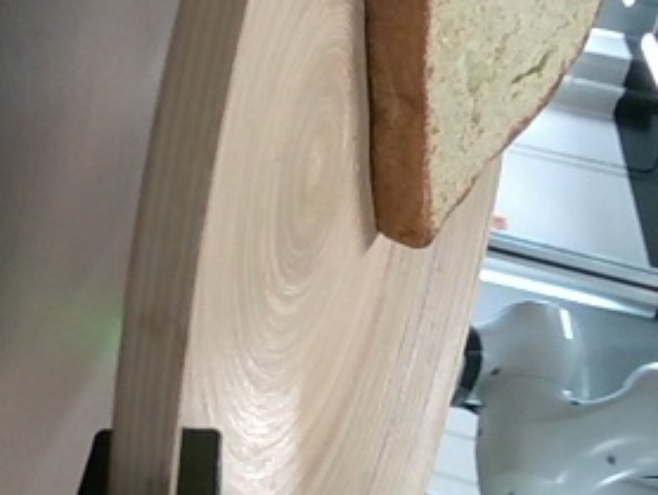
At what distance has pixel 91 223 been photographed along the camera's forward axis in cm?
46.7

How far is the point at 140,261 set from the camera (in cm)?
11.5

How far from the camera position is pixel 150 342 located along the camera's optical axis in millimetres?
115

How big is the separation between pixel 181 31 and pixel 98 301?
1.412ft

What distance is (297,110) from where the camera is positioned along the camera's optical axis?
0.191 metres

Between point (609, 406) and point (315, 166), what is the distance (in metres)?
0.818

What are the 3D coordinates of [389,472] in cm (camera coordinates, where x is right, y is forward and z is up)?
(2.0, 33.7, -7.7)

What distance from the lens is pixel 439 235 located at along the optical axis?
0.322 meters

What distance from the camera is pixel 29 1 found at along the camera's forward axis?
0.325 meters

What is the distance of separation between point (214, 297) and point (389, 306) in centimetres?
12.7

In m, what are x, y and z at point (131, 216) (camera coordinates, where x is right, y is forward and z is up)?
(-0.120, 0.544, 0.019)

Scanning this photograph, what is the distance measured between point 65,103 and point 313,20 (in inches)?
9.19

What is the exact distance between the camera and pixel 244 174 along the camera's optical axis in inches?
6.93

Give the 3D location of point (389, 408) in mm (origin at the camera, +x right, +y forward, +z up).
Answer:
(19, 322, -53)

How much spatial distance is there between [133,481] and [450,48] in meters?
0.138

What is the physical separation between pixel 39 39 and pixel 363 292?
0.559 ft

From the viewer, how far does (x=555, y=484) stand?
924 millimetres

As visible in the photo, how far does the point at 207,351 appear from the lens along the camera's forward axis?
17.8 centimetres
